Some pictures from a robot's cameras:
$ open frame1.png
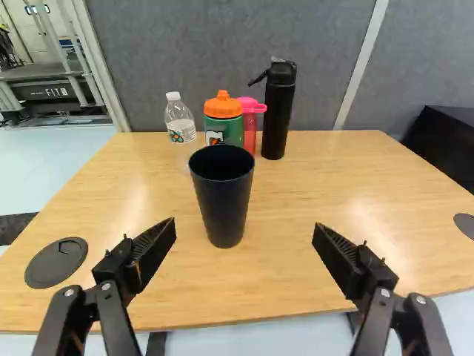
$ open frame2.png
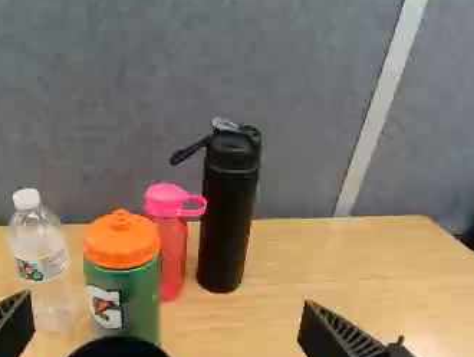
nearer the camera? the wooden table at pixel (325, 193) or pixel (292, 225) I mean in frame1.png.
pixel (292, 225)
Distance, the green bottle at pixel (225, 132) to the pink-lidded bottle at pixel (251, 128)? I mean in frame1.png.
177 mm
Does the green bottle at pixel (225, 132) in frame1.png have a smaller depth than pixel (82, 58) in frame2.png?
yes
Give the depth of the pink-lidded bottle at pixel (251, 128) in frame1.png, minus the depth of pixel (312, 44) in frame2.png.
-185 mm
